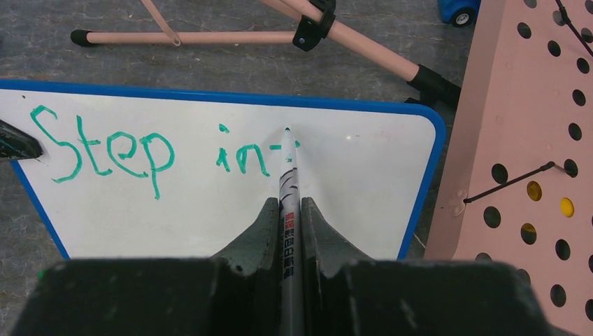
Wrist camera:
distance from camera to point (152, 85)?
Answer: Somewhere near 38.5 cm.
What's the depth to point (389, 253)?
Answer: Depth: 24.2 cm.
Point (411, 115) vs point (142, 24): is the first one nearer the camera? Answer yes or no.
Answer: Yes
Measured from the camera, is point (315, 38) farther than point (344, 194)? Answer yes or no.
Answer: Yes
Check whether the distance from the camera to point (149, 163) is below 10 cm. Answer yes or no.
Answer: No
